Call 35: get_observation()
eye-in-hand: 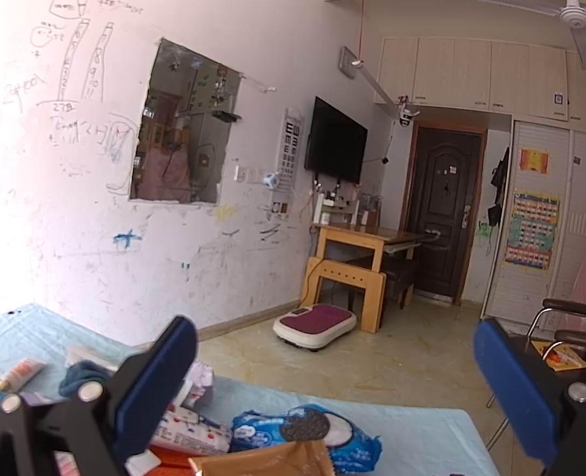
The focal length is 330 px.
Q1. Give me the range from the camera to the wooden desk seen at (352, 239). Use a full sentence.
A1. From the viewpoint of this photo, the wooden desk seen at (352, 239) is 242 cm away.

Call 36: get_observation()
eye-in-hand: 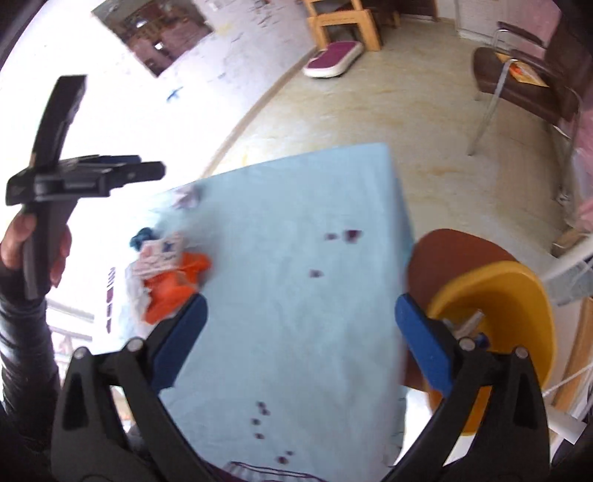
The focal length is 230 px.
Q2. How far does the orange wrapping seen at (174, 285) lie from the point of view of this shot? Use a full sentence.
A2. The estimated depth of the orange wrapping seen at (174, 285) from the camera is 23 cm.

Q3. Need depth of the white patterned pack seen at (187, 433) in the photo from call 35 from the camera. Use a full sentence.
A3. The white patterned pack seen at (187, 433) in the photo from call 35 lies at roughly 17 cm from the camera.

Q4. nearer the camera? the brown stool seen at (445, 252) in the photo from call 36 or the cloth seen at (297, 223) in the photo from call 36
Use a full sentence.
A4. The nearer to the camera, of the brown stool seen at (445, 252) in the photo from call 36 and the cloth seen at (297, 223) in the photo from call 36, is the cloth.

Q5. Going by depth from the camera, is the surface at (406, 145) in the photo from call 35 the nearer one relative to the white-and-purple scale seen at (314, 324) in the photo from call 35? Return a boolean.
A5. False

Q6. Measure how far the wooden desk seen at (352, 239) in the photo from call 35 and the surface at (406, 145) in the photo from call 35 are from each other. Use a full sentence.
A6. Between the wooden desk seen at (352, 239) in the photo from call 35 and the surface at (406, 145) in the photo from call 35, the distance is 164 cm.

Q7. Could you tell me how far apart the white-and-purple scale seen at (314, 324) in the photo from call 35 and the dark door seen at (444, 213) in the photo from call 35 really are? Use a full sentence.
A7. The white-and-purple scale seen at (314, 324) in the photo from call 35 and the dark door seen at (444, 213) in the photo from call 35 are 214 cm apart.

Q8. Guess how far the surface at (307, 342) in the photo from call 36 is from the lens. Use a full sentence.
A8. The camera's distance to the surface at (307, 342) in the photo from call 36 comes out to 18 cm.

